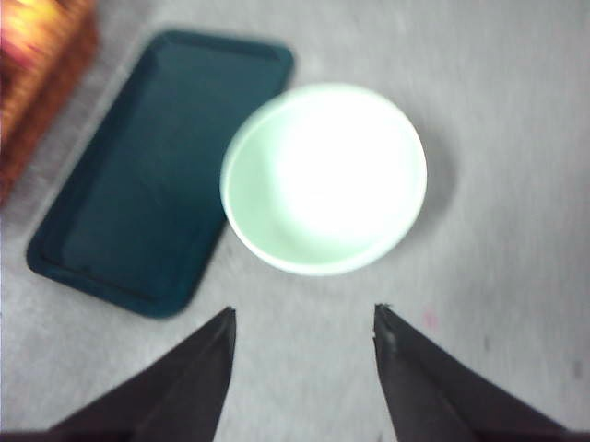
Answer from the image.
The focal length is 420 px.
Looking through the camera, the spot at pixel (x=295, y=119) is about 329 mm away.
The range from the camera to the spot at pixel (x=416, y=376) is 87 mm.
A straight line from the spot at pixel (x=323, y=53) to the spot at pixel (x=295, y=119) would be 88 mm long.
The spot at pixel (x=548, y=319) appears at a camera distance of 268 mm.
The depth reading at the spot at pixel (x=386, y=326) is 109 mm.
